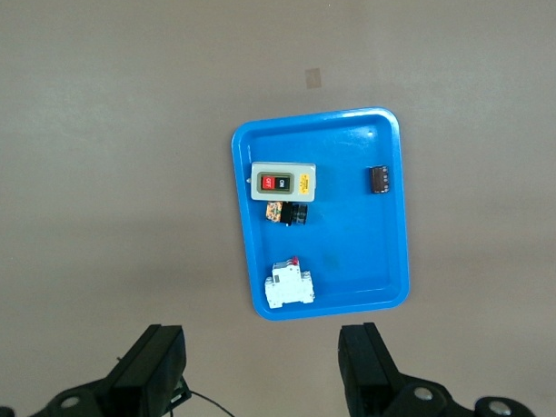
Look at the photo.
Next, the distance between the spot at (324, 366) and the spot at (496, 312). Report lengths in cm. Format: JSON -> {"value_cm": 32.3}
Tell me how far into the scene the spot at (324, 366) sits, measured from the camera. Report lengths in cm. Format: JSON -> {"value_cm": 63.9}
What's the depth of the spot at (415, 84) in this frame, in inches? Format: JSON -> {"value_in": 21.9}
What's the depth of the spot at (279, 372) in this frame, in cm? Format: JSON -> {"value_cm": 64.3}
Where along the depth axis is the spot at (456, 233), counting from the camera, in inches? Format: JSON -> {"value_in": 23.4}
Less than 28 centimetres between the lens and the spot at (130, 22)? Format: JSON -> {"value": false}
